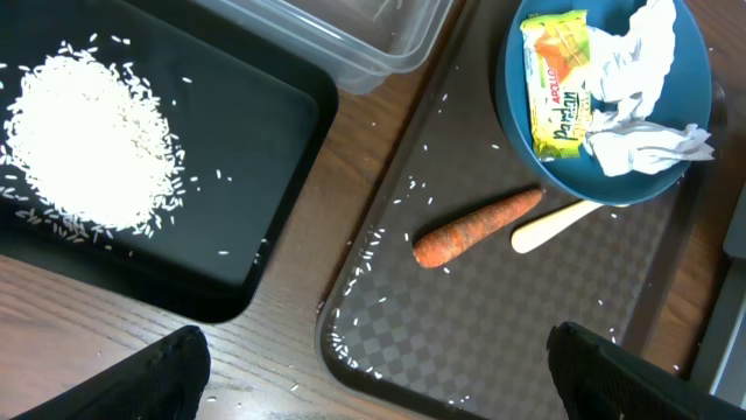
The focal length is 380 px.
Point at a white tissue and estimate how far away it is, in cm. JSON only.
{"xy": [644, 147], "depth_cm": 32.0}
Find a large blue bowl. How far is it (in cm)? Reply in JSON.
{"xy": [682, 106], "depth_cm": 33.5}
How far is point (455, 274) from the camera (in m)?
0.324
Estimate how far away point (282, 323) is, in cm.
29.3
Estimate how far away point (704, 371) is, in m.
0.370
